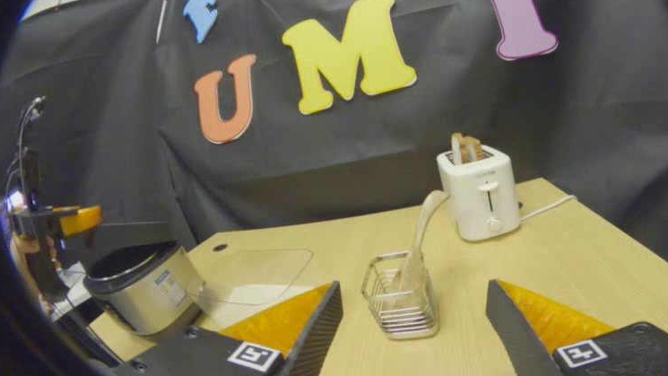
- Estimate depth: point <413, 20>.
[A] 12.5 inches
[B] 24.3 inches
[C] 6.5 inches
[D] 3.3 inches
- [B] 24.3 inches
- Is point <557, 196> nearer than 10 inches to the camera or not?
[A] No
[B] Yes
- [A] No
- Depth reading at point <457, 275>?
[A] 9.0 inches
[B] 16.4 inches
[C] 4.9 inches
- [B] 16.4 inches
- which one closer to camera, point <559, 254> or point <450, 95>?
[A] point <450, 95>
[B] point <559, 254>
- [B] point <559, 254>
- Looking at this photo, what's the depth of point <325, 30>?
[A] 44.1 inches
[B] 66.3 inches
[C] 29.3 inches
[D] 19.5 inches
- [C] 29.3 inches
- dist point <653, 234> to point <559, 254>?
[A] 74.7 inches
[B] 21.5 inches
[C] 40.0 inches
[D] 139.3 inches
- [B] 21.5 inches
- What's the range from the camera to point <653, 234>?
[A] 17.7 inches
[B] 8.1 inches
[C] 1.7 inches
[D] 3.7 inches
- [A] 17.7 inches
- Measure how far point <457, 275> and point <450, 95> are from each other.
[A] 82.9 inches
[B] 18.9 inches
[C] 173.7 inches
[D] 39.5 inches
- [B] 18.9 inches
